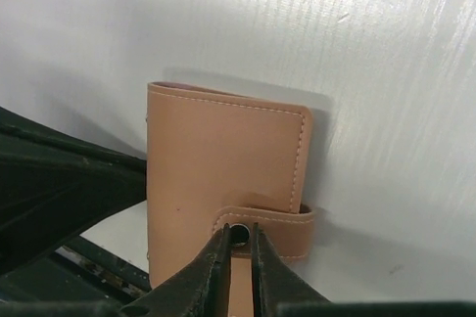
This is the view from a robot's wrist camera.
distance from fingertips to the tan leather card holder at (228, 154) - 1.4 inches
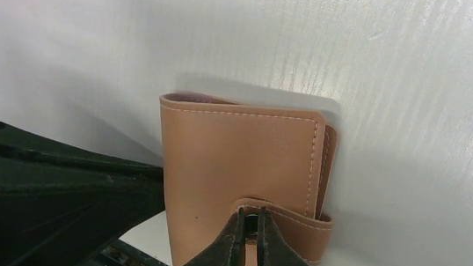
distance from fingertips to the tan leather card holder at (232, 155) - 1.2 inches
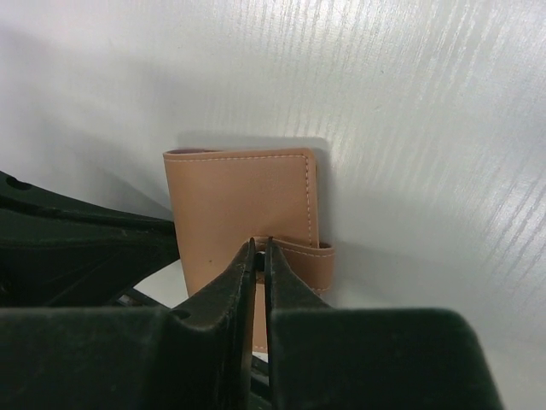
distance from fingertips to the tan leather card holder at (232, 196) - 1.1 inches
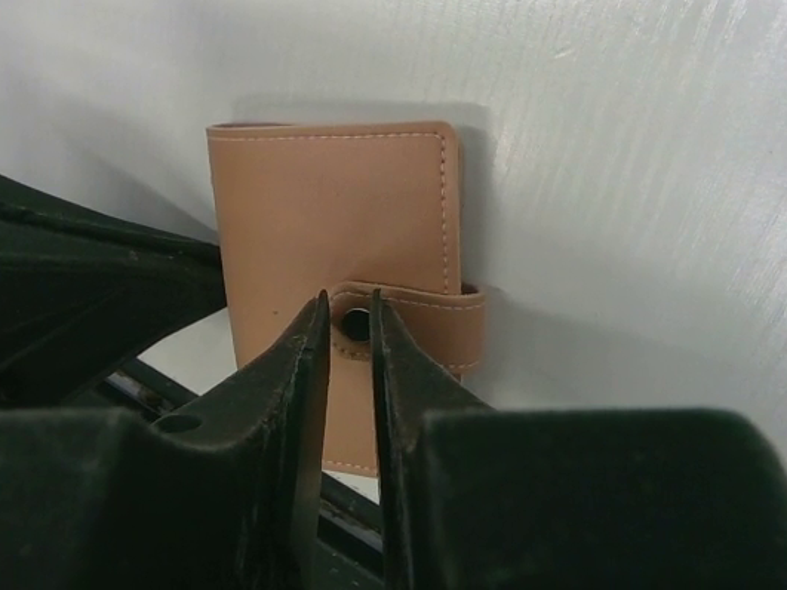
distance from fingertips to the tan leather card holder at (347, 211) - 1.0 inches
